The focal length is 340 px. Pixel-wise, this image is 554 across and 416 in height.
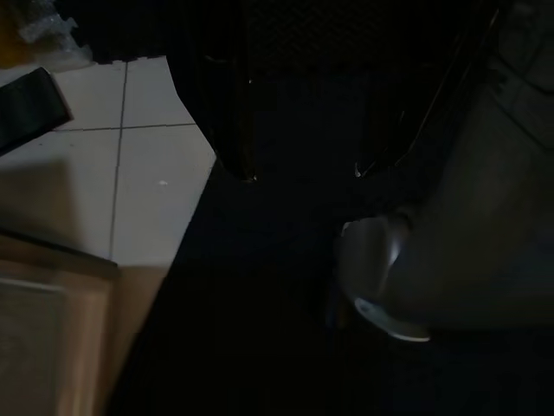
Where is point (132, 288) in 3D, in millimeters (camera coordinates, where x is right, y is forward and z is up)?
(-259, 614, -128)

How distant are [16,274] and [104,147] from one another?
1.308ft

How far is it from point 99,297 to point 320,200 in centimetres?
39.7

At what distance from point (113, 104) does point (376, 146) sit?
769 millimetres

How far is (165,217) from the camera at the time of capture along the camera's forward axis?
0.648 meters

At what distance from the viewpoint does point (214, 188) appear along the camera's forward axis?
660 mm

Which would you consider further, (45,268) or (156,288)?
(156,288)

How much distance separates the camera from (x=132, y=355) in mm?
586

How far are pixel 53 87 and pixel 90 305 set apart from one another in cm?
49.5

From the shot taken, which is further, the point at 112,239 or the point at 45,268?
the point at 112,239

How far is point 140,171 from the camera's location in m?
0.683

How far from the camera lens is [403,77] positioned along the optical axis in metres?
0.076

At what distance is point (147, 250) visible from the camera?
2.073ft

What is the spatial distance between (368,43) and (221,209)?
1.929 feet

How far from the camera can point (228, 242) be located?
24.67 inches

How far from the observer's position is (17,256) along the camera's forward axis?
36.6 cm

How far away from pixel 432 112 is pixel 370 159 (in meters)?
0.026

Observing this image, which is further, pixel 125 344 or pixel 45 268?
pixel 125 344

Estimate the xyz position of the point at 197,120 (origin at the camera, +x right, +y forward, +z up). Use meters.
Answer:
(-0.019, 0.082, 0.023)

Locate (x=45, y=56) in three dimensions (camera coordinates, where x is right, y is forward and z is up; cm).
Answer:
(-49.6, 73.1, 34.2)

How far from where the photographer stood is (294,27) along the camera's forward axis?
0.070 m
